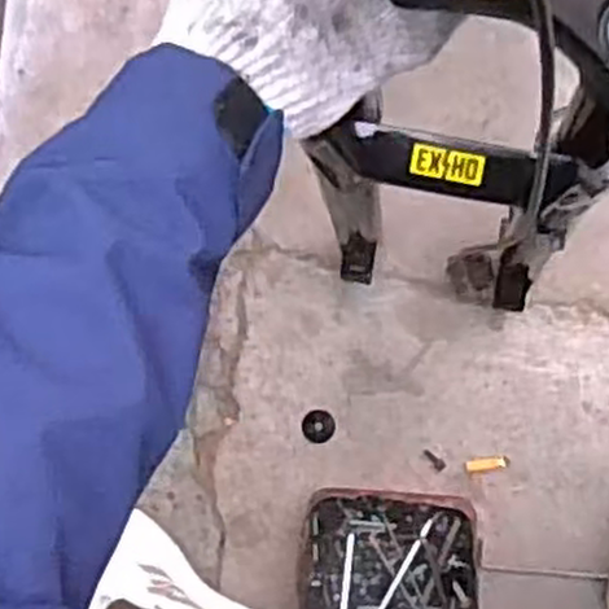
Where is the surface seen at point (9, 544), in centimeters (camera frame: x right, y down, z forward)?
(-8.9, 7.3, 30.0)

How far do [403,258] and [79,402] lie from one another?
590 millimetres

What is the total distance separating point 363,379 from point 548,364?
0.556 ft

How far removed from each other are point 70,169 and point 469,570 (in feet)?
1.98

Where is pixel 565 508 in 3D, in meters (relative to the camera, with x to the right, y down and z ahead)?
(0.236, 0.185, 0.857)

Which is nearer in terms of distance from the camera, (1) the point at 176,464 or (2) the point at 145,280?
(2) the point at 145,280

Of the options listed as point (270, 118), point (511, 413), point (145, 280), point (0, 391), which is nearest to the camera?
point (0, 391)

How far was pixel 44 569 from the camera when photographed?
1.009 ft

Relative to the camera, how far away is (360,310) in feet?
2.91

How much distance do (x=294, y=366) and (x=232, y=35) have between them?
54.2 centimetres

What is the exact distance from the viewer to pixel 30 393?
310 millimetres

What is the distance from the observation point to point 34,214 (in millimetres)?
345

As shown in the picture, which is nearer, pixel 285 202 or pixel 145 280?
pixel 145 280

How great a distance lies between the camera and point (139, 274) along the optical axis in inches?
13.38

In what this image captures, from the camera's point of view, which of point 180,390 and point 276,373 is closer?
point 180,390

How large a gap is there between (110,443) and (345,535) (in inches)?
22.52

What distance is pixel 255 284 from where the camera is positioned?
2.971 ft

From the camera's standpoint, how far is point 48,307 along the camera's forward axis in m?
0.33

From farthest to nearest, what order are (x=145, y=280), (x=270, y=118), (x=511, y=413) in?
(x=511, y=413) → (x=270, y=118) → (x=145, y=280)

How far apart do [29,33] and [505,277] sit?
19.86 inches

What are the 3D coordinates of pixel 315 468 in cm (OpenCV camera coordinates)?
(1.0, 15.1, 89.1)

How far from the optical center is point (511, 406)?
872 millimetres

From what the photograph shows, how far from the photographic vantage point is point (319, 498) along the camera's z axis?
869mm
